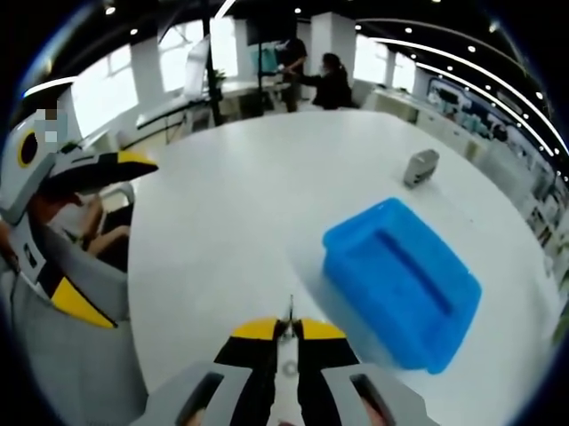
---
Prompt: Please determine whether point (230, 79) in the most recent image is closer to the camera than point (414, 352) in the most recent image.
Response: No

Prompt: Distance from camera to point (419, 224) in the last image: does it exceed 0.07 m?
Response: Yes

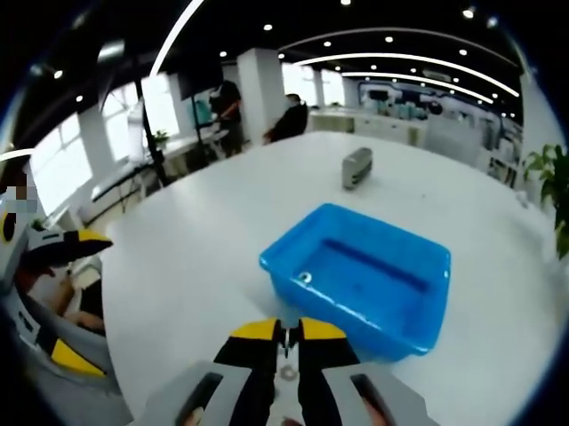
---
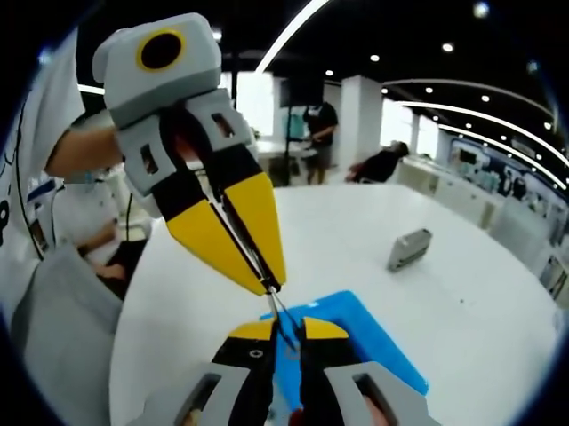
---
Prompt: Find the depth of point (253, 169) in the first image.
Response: 0.340 m

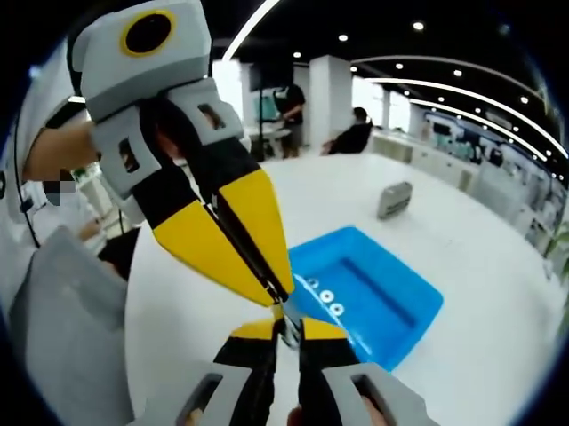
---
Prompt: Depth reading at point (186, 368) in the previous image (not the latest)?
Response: 0.153 m

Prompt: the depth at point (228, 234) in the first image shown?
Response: 0.235 m

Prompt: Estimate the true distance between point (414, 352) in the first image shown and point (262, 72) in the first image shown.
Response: 1.828 m

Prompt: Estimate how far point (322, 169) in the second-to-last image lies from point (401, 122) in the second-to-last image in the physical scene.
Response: 3.726 m

